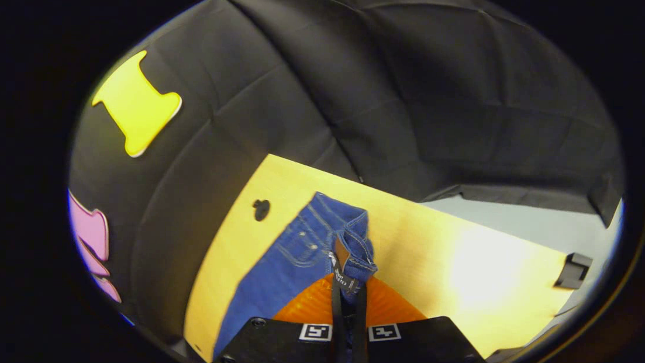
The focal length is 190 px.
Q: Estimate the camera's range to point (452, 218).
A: 19.9 cm
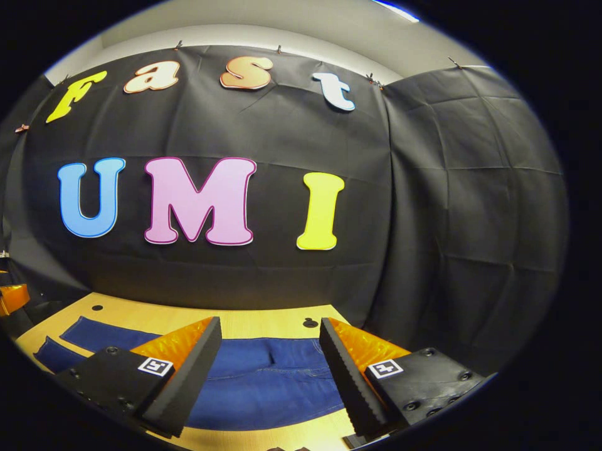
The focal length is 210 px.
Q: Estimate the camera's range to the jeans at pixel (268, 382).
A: 30.0 cm
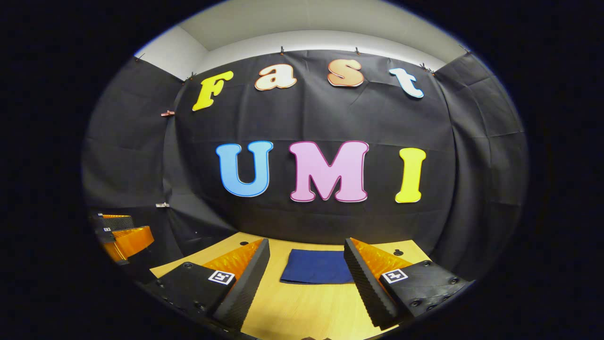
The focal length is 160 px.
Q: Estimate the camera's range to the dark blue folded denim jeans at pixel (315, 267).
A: 51.0 cm
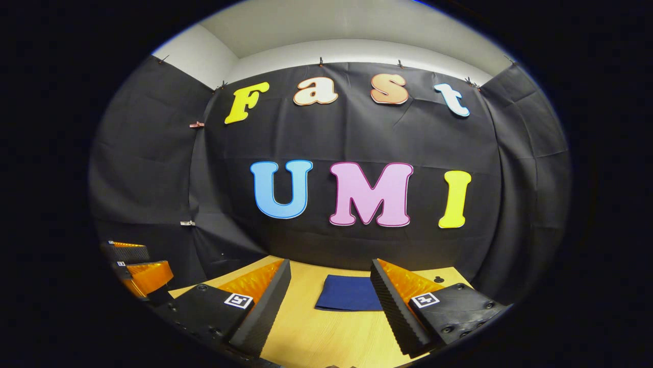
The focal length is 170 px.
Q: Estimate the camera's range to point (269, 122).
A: 77.3 cm
